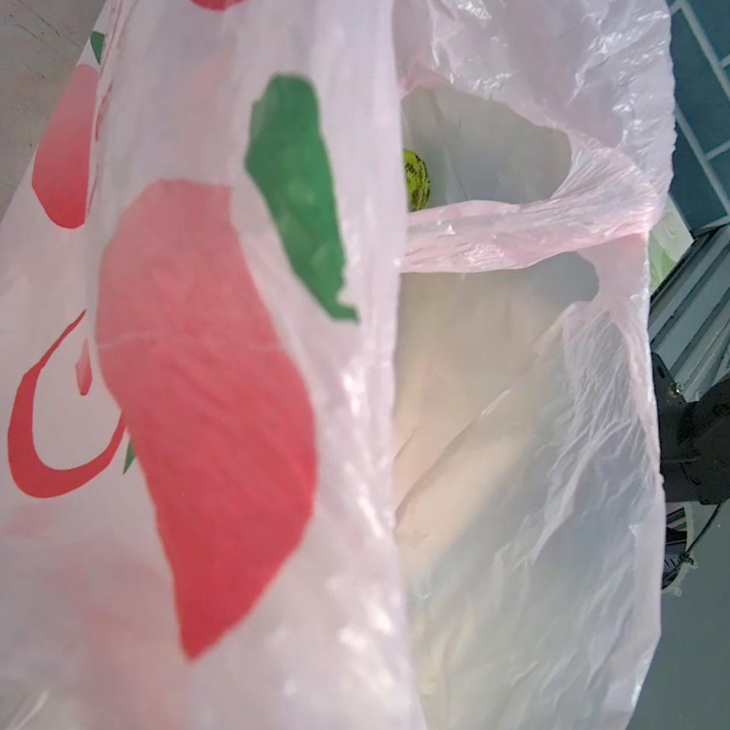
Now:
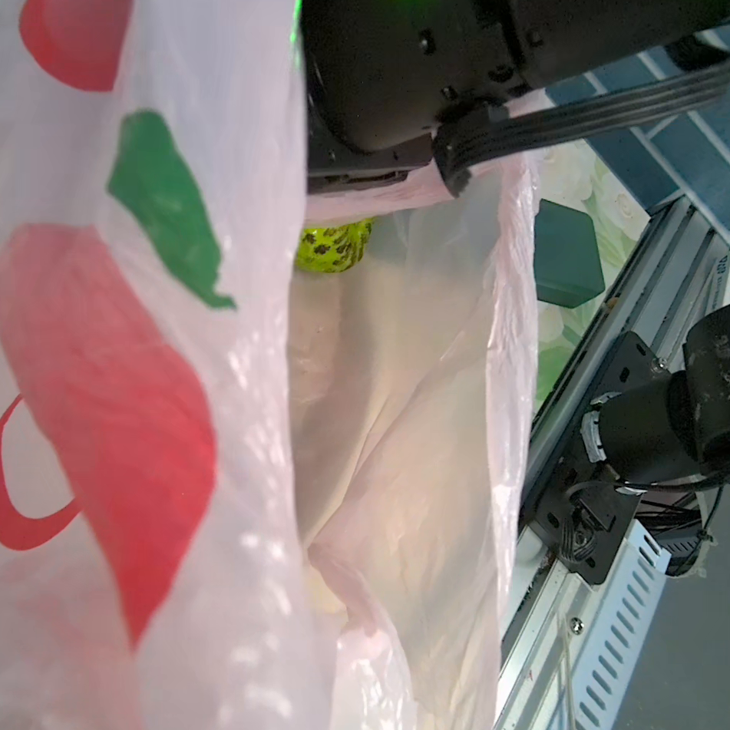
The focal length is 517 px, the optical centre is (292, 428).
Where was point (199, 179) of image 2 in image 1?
moved
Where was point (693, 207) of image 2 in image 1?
out of view
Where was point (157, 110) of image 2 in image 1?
moved
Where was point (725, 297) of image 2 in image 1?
out of view
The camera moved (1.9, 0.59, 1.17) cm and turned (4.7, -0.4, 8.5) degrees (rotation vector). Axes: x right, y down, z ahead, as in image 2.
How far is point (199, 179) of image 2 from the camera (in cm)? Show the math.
In image 1: it moved, so can't triangulate
Estimated depth ≈ 6.3 cm
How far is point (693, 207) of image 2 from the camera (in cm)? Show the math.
In image 1: out of view, so can't triangulate
Estimated depth ≈ 53.1 cm
